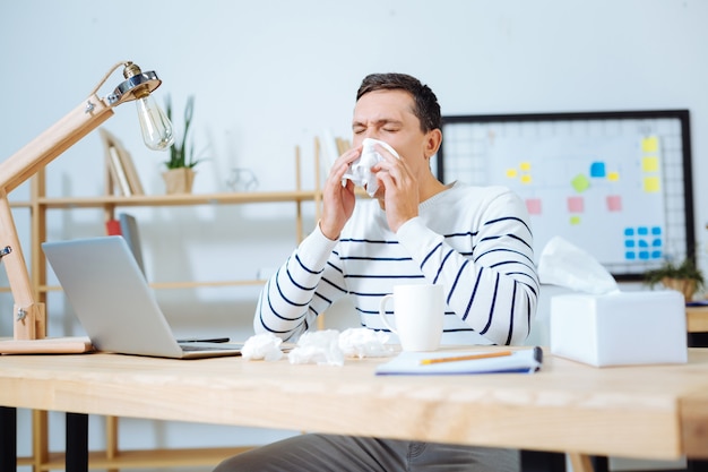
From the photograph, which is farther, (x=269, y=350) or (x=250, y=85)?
(x=250, y=85)

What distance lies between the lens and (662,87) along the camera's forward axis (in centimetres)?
316

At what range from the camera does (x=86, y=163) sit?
3.16 metres

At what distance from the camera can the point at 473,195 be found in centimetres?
163

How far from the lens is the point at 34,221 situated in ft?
9.49

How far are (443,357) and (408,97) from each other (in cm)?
96

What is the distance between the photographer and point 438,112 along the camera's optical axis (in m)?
1.80

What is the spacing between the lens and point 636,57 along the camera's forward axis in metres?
3.18

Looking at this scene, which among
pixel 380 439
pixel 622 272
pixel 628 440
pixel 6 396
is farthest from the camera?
pixel 622 272

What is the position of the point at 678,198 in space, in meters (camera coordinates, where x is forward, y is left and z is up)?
(3.13, -1.39, 0.16)

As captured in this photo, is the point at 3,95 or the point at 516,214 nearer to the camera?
the point at 516,214

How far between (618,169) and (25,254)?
101 inches

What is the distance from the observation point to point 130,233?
2.76m

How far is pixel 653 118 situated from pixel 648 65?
0.24 metres

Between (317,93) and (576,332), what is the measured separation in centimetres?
247

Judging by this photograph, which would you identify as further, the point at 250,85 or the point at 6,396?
the point at 250,85

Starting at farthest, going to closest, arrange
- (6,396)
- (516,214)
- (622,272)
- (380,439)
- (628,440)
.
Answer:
(622,272) > (516,214) > (380,439) > (6,396) > (628,440)

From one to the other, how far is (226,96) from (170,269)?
0.79 m

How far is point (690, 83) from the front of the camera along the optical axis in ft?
10.4

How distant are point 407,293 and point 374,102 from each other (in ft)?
2.48

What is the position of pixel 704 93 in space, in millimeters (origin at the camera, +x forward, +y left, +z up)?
(3158, -1520, 619)

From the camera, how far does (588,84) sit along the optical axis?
3166 millimetres

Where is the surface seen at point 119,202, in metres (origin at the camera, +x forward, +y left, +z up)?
(2.93, 0.94, 0.14)
